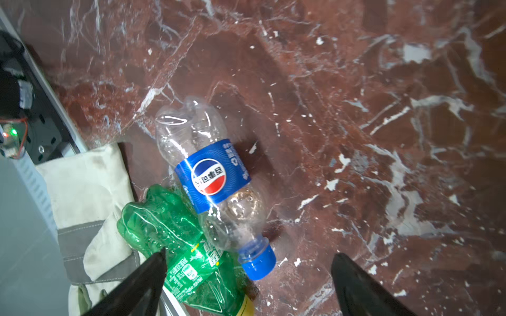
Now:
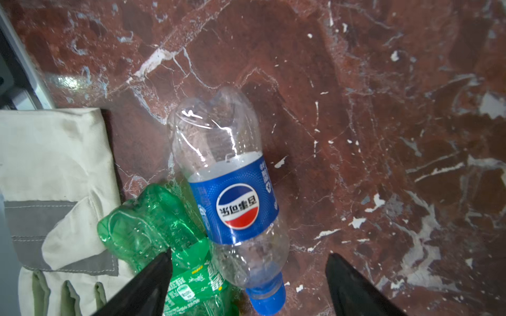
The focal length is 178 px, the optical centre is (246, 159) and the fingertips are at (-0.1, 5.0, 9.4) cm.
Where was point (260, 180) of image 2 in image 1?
[224, 156]
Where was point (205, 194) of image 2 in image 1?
[183, 173]
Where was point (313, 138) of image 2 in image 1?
[274, 121]
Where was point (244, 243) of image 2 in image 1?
[218, 205]
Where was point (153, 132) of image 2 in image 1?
[155, 150]
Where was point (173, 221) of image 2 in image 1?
[179, 218]
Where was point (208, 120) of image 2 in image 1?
[176, 119]
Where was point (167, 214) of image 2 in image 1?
[173, 212]
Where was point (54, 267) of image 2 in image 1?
[93, 278]
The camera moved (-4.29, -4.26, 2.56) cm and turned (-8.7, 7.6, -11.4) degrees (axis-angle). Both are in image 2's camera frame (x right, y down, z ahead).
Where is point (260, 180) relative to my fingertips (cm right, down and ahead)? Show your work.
Same point in image 1: (224, 156)
Lens distortion: small
Without the rotation = (224, 156) rotated by (8.7, -7.6, 11.4) degrees = (203, 121)
Shift in y = 121 − 180 = -59 px
Pixels from centre = 121 − 159 = -38 px
Depth = (focal length × move down − pixels from centre × move ahead) ÷ shift = (178 × (-4.26) − (-38) × 2.56) ÷ (-59) = (-758.28 − (-97.28)) ÷ (-59) = -661 ÷ (-59) = 11.2 cm
Right of the camera = (x − centre x) × depth ÷ focal length = (260 − 246) × 11.2 ÷ 178 = 0.9 cm
Down from the camera = (y − centre y) × depth ÷ focal length = (180 − 159) × 11.2 ÷ 178 = 1.3 cm
From the fingertips = (right, down, depth) − fingertips = (0.9, 1.3, 11.2) − (-0.1, 5.0, 9.4) = (1.0, -3.7, 1.8) cm
Is that point where the fingertips would close? no
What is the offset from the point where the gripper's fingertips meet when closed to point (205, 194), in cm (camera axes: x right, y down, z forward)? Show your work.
Same point in image 1: (183, 173)
Lens distortion: small
Without the rotation = (183, 173) rotated by (8.7, -7.6, 11.4) degrees = (156, 130)
Shift in y = 130 − 194 = -64 px
Pixels from centre = 130 − 159 = -29 px
Depth = (focal length × move down − pixels from centre × move ahead) ÷ shift = (178 × (-4.26) − (-29) × 2.56) ÷ (-64) = (-758.28 − (-74.24)) ÷ (-64) = -684.04 ÷ (-64) = 10.7 cm
Right of the camera = (x − centre x) × depth ÷ focal length = (205 − 246) × 10.7 ÷ 178 = -2.5 cm
Down from the camera = (y − centre y) × depth ÷ focal length = (194 − 159) × 10.7 ÷ 178 = 2.1 cm
From the fingertips = (right, down, depth) − fingertips = (-2.5, 2.1, 10.7) − (-0.1, 5.0, 9.4) = (-2.4, -2.9, 1.3) cm
Is that point where the fingertips would close? no
